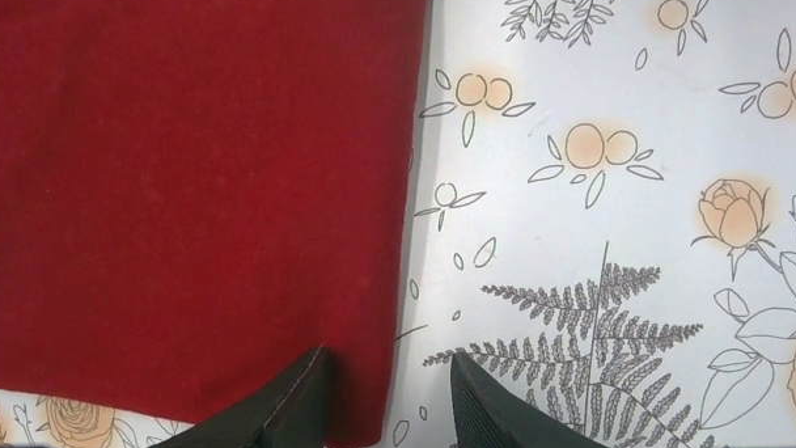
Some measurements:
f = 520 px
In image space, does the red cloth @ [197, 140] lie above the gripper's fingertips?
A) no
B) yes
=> B)
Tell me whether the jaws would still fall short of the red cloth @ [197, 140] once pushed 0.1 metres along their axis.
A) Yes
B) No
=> B)
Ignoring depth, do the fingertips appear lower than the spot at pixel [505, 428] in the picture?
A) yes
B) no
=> B)
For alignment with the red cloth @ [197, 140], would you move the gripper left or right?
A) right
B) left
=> B)
